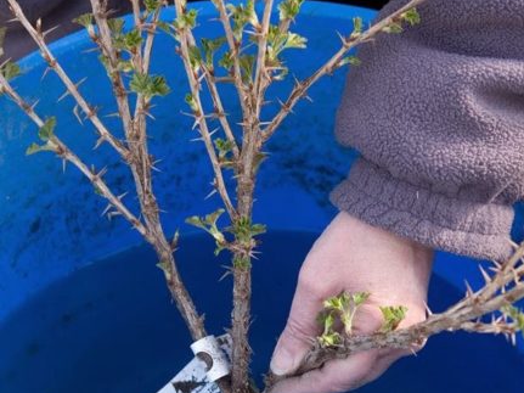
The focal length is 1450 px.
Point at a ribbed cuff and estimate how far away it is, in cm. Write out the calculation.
Position in the image: (424, 213)
Opposite edges: (337, 186), (507, 240)
Apparent size = √((507 − 337)² + (240 − 186)²) = 178 px
Real size ≈ 11.7 cm
Distance = focal length × real size / apparent size = 1450 × 11.7 / 178 = 95.3 cm
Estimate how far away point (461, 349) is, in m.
1.25
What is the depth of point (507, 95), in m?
0.94
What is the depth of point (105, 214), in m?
1.28
